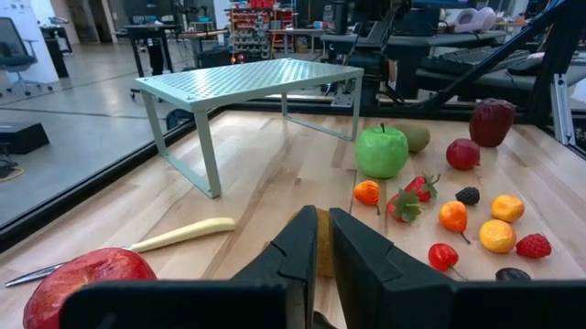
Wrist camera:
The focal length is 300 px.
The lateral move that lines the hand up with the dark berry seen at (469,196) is 0.165m to the right.
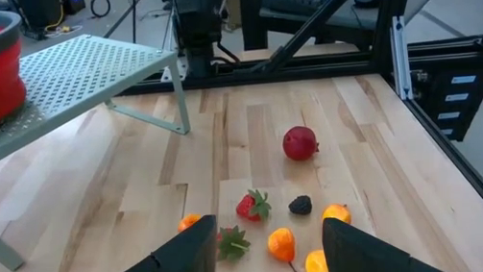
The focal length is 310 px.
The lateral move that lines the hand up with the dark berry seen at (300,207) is 0.057m to the right.
